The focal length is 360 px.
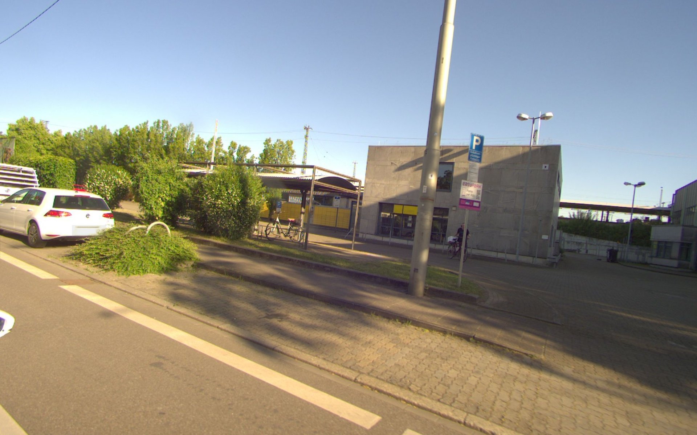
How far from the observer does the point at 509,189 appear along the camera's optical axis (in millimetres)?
21529

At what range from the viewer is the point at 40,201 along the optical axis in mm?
9131

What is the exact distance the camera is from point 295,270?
8764 millimetres

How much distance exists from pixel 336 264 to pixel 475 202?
365 centimetres

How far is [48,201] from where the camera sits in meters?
8.93

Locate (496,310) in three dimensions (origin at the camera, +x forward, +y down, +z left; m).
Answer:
(6.76, 1.51, -2.76)

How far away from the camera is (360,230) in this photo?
1050 inches

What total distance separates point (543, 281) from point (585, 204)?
7492 cm

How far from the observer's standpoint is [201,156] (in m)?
38.9

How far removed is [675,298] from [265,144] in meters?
30.7

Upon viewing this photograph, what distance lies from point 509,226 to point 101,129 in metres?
58.2

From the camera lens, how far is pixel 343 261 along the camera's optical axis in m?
9.82

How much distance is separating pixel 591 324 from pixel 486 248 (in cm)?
1586

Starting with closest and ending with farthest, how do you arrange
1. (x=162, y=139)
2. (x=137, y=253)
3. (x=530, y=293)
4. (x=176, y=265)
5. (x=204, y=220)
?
(x=137, y=253) < (x=176, y=265) < (x=530, y=293) < (x=204, y=220) < (x=162, y=139)

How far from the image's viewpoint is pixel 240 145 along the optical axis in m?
36.8

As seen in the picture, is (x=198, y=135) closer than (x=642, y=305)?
No

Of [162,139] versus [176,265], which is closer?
[176,265]

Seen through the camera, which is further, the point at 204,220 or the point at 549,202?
the point at 549,202

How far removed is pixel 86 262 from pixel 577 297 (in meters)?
12.3

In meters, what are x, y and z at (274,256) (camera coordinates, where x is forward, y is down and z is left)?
(9.74, 0.77, 2.05)

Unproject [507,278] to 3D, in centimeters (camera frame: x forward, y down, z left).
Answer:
(1238, 172, -545)

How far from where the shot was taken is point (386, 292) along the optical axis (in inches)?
289

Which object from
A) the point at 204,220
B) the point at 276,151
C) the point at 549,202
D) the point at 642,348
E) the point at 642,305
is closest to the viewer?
the point at 642,348
